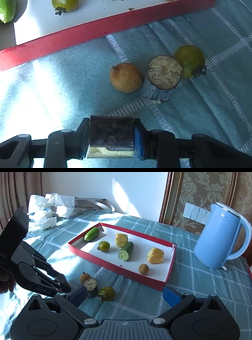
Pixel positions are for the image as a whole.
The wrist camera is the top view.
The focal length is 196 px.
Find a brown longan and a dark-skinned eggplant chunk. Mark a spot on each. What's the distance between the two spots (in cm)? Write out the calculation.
Brown longan: at (126, 77), depth: about 17.8 cm
Dark-skinned eggplant chunk: at (112, 131), depth: about 12.9 cm
Difference in the image plane: about 3.9 cm
Depth difference = 17.8 - 12.9 = 4.9 cm
Total distance = sqrt(difference in the image plane^2 + depth difference^2) = sqrt(3.9^2 + 4.9^2) = 6.3 cm
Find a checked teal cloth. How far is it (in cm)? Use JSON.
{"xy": [236, 118], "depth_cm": 18.1}
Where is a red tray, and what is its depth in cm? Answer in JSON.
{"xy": [103, 26], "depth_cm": 20.9}
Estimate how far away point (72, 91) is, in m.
0.193
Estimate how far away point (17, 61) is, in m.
0.197
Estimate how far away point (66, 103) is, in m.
0.187
